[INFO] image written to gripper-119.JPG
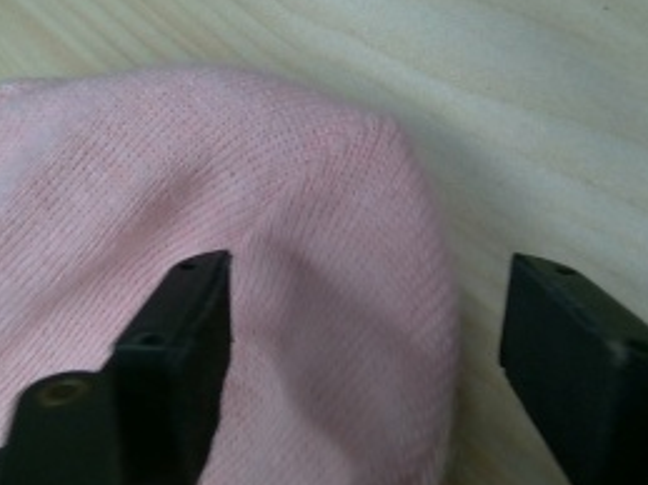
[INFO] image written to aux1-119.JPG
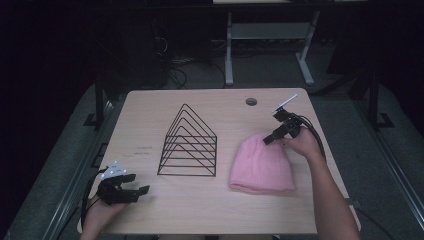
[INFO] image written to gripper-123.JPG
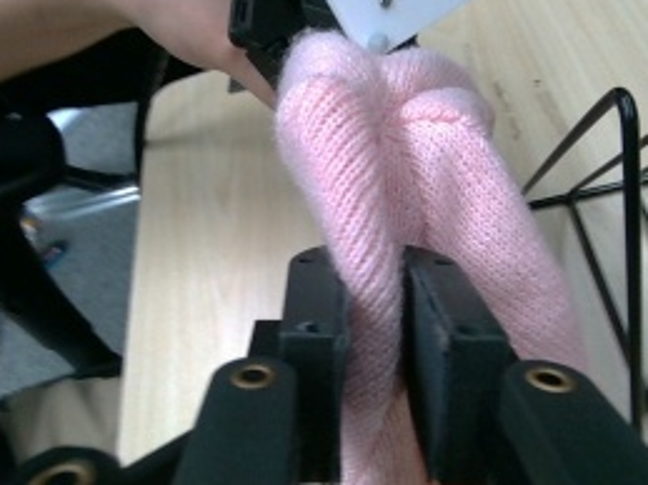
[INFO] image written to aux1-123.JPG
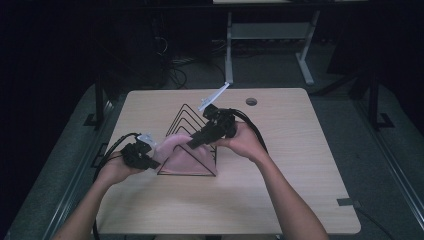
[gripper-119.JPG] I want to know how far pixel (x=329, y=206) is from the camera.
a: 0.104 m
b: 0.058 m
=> a
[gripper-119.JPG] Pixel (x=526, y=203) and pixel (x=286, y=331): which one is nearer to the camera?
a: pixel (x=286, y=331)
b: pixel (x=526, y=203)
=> a
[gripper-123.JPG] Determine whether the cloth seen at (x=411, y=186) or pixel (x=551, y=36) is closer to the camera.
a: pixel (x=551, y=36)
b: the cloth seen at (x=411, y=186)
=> b
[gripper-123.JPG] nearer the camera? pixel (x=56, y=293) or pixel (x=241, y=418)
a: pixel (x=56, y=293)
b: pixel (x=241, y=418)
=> b
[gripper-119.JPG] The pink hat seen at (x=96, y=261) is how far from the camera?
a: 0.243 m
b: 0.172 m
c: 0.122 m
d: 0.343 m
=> c
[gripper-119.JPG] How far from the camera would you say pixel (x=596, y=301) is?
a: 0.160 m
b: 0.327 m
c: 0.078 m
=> c
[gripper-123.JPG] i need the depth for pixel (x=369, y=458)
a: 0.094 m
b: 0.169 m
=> a
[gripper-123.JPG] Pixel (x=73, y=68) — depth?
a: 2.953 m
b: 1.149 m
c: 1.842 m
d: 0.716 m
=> b
